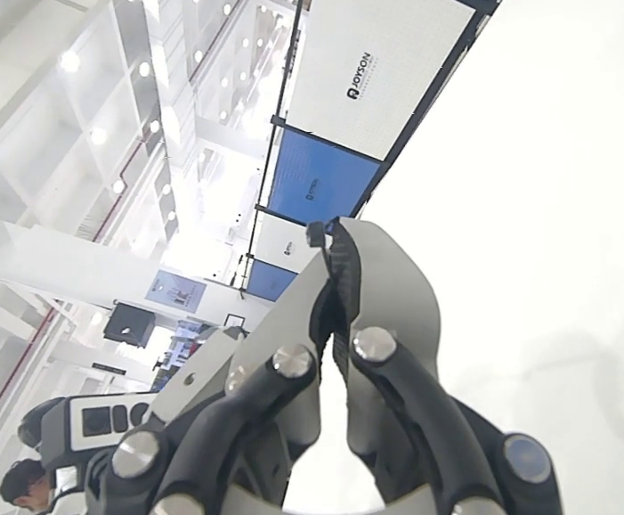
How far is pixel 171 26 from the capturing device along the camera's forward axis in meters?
7.17

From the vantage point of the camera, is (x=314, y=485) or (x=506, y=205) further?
(x=314, y=485)

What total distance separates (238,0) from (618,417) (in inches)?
358.28

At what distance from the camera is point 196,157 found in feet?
24.38

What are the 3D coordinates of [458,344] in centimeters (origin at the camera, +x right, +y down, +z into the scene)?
(9.7, 5.6, 25.2)

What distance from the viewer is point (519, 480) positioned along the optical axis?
67 millimetres

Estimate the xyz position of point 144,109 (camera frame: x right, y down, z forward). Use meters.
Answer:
(-2.960, -2.678, 7.506)

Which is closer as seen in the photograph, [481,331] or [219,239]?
[481,331]

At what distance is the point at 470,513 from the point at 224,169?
7.63 meters

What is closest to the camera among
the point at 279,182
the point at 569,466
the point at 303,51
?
the point at 569,466

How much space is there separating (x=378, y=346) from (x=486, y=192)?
236 mm

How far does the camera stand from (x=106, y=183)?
24.162 feet

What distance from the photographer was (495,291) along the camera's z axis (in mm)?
231

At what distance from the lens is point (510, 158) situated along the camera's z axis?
265 millimetres

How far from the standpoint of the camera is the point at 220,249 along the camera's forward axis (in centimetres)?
710.4

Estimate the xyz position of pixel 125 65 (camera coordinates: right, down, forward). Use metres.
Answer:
(-3.099, -3.240, 7.020)

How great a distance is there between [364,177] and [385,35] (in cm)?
124.7

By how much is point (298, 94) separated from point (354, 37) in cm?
61.3

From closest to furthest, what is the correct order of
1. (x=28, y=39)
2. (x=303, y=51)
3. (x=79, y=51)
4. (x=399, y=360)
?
(x=399, y=360)
(x=303, y=51)
(x=28, y=39)
(x=79, y=51)

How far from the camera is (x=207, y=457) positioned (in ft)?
0.24

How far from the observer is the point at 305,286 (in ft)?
0.38

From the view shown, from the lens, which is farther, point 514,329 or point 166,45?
point 166,45

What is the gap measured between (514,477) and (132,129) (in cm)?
836.5
